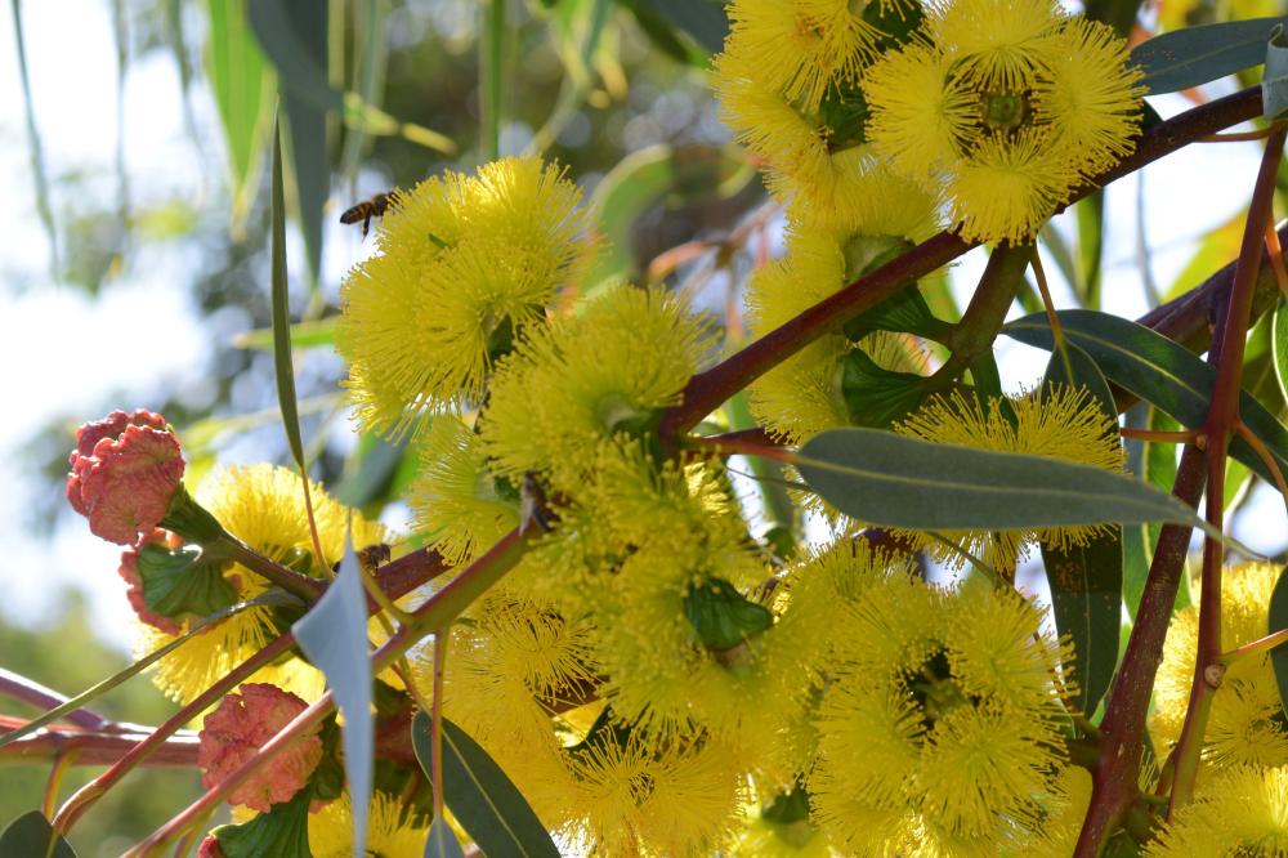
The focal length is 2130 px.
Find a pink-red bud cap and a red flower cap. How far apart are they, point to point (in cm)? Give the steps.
Pink-red bud cap: pixel (249, 737), depth ~ 46.2 cm
Red flower cap: pixel (124, 474), depth ~ 46.5 cm
Difference across the image ~ 6.3 cm
Depth difference = 46.5 - 46.2 = 0.3 cm
Straight-line distance = sqrt(difference across the image**2 + depth difference**2) = sqrt(6.3**2 + 0.3**2) = 6.3 cm
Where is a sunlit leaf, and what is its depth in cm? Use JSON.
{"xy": [345, 676], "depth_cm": 36.0}
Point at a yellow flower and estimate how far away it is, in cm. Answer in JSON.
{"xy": [455, 286], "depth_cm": 43.7}
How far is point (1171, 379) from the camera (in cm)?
48.8
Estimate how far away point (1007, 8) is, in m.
0.431
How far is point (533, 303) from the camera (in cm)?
44.6
